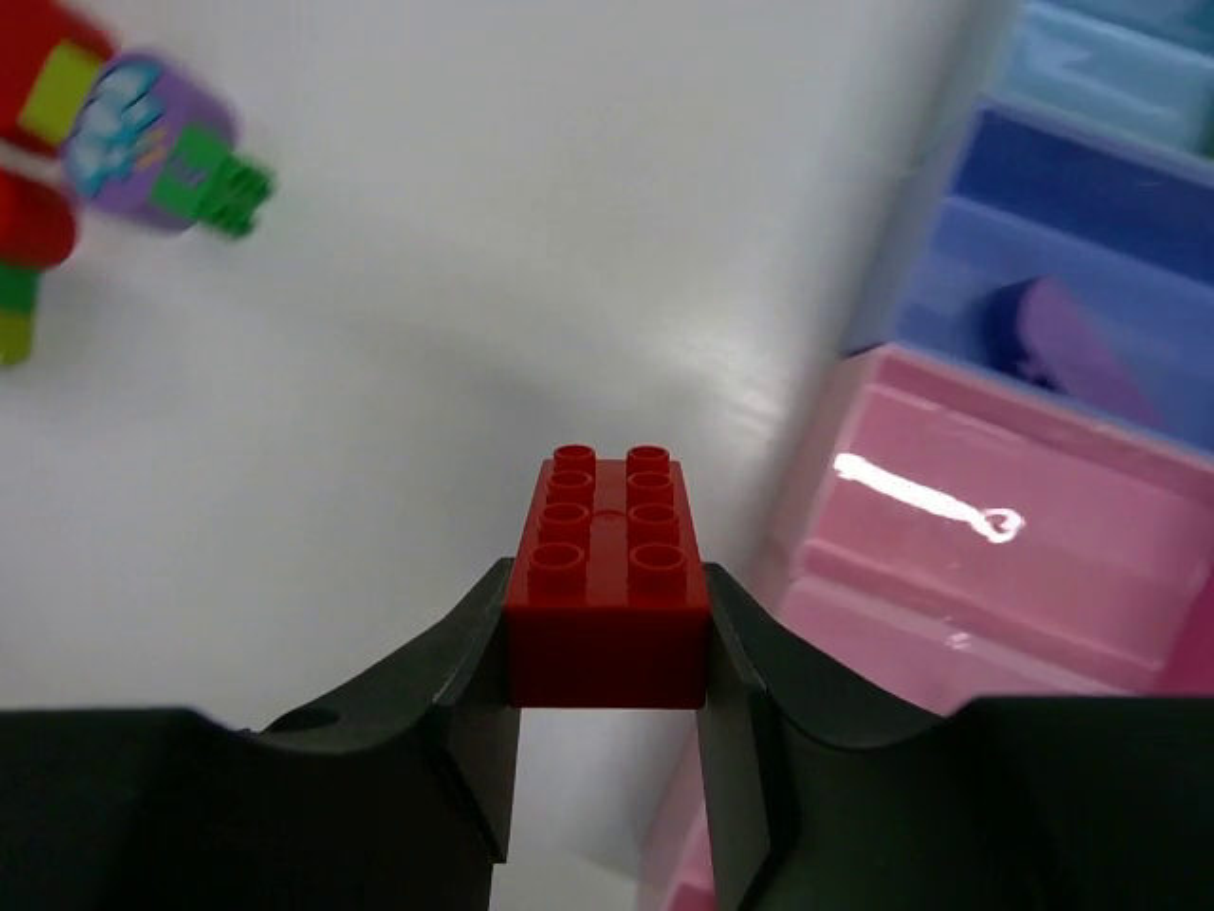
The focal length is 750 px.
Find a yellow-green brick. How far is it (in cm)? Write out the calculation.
Location: (69, 71)
Endpoints: (38, 136), (80, 49)
Apparent size = sqrt((80 - 38)^2 + (136 - 49)^2) = 97 px
Actual size ≈ 3.6 cm
Depth = focal length * actual size / apparent size = 750 * 3.6 / 97 = 27.8 cm
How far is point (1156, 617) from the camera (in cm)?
28.3
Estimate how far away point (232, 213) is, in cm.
28.6
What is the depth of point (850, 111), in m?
0.281
